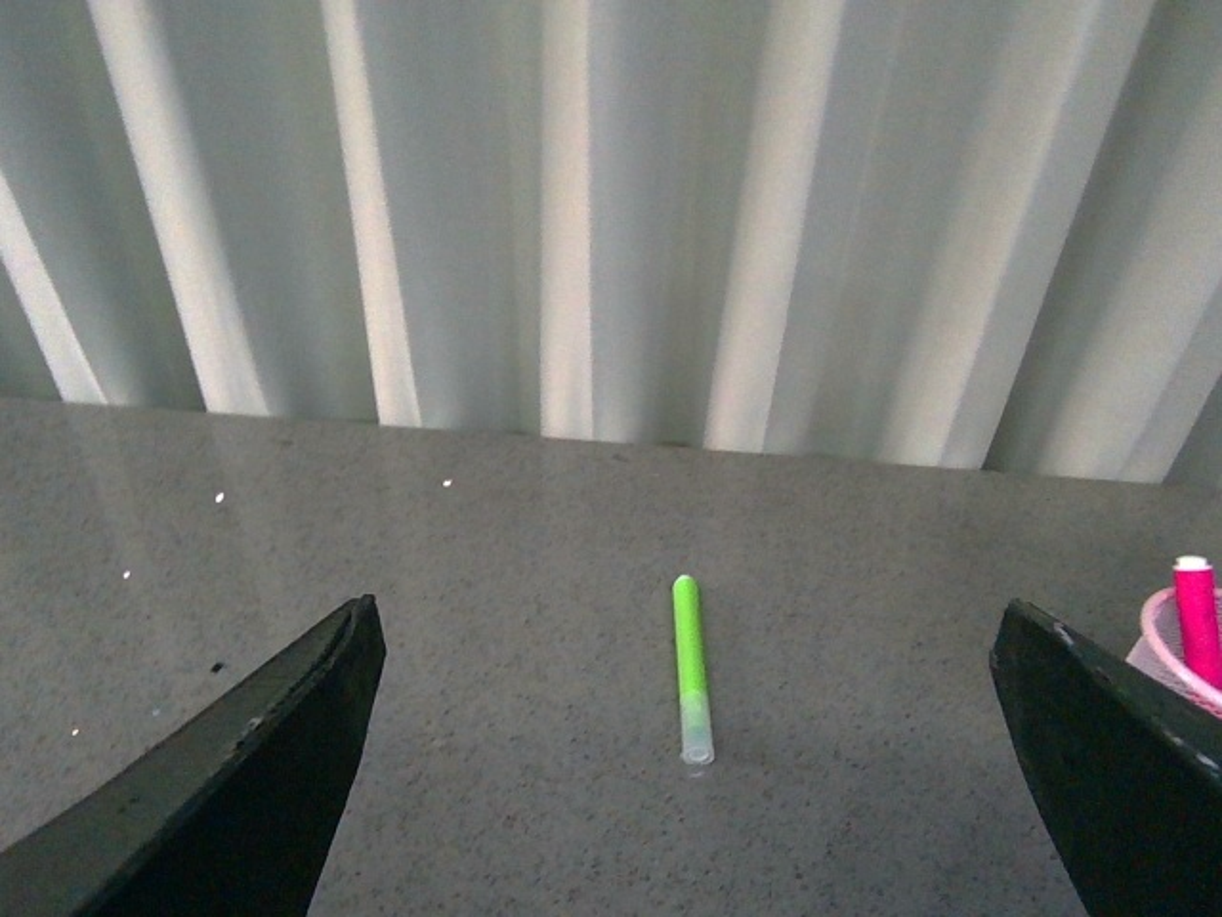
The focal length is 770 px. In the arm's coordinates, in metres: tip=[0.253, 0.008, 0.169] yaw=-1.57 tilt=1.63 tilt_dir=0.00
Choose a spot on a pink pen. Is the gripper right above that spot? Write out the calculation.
Pink pen: pixel (1196, 614)
Going straight down, the gripper lands: below the picture
Error right in the picture ≈ 0.286 m
Error up in the picture ≈ 0.220 m
Picture right, in the arm's axes = (cos(yaw), sin(yaw)) = (cos(-1.57), sin(-1.57)) = (0.001, -1.000)
Picture up, in the arm's axes = (-sin(yaw), cos(yaw)) = (1.000, 0.001)
Move = error right * picture right + error up * picture up = 0.286 * (0.001, -1.000) + 0.220 * (1.000, 0.001) = (0.220, -0.286) m
Goal = tip + move = (0.253, 0.008) + (0.220, -0.286) = (0.473, -0.278) m
Distance to move = sqrt(0.220^2 + (-0.286)^2) = 0.361 m
Lined up (within 0.02 m)? 0.361 >= 0.02, so no
